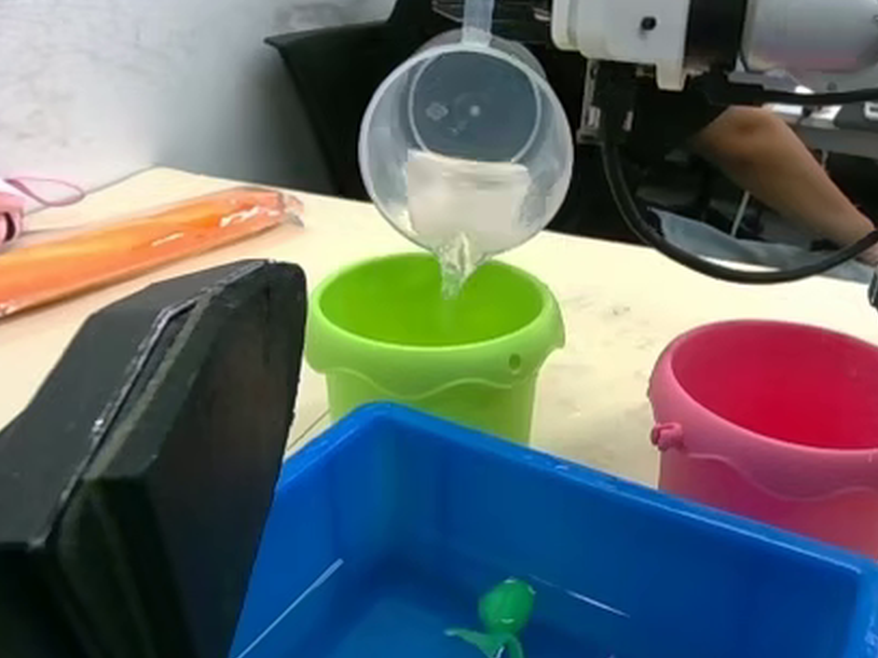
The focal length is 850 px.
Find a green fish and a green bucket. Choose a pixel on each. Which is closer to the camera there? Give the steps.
Green fish: pixel (505, 609), depth ≈ 30.6 cm
Green bucket: pixel (462, 357), depth ≈ 33.7 cm
Compare the depths: 30.6 < 33.7
Answer: green fish
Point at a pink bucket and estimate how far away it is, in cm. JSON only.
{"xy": [745, 443], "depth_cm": 29.7}
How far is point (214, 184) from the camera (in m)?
0.85
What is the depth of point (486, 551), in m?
0.31
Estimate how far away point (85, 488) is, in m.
0.06
